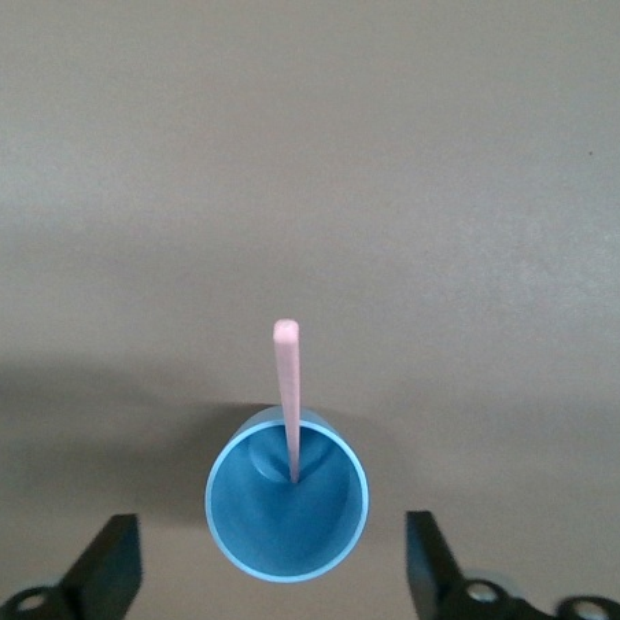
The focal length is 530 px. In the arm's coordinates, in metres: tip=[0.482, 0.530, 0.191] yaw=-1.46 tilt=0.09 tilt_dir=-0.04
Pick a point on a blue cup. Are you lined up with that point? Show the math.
Blue cup: pixel (283, 547)
Spot straight below the gripper: (286, 414)
Offset right in the picture ≈ -0.001 m
Offset up in the picture ≈ -0.060 m
Picture right, in the arm's axes = (cos(yaw), sin(yaw)) = (cos(-1.46), sin(-1.46)) = (0.111, -0.994)
Picture up, in the arm's axes = (-sin(yaw), cos(yaw)) = (0.994, 0.111)
Move = offset right * picture right + offset up * picture up = -0.001 * (0.111, -0.994) + (-0.060) * (0.994, 0.111) = (-0.060, -0.006) m
Goal = tip + move = (0.482, 0.530) + (-0.060, -0.006) = (0.422, 0.524) m
Distance to move = sqrt((-0.060)^2 + (-0.006)^2) = 0.060 m
Lined up (within 0.02 m)? 0.060 >= 0.02, so no
